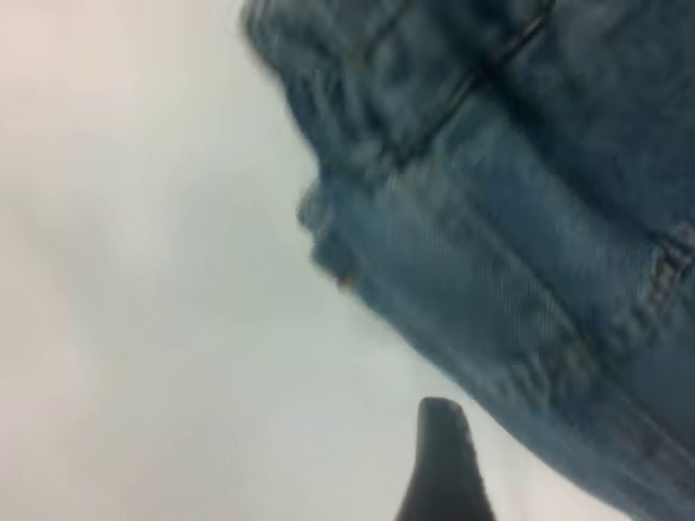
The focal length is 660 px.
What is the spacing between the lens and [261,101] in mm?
229

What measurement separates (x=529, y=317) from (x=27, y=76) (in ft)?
0.646

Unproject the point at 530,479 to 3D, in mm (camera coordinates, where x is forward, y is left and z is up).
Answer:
(244, -69, -78)

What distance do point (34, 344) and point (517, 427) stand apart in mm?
189

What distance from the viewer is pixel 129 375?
0.860 feet

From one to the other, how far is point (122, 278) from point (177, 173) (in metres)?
0.047

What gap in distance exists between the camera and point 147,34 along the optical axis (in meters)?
0.229

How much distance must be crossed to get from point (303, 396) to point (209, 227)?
7.4 cm

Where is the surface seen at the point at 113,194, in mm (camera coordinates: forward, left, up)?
(245, 84, 27)

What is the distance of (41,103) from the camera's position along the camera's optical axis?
242mm

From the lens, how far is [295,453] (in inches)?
10.25

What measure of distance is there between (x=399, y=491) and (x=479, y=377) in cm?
5.9

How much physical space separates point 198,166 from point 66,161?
5.0 cm

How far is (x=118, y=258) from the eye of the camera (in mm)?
250

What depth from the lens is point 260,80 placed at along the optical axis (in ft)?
0.745

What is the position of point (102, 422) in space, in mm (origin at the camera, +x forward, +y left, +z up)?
(270, 97, -63)

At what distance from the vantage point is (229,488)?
268 mm

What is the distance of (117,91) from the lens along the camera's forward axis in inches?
9.31
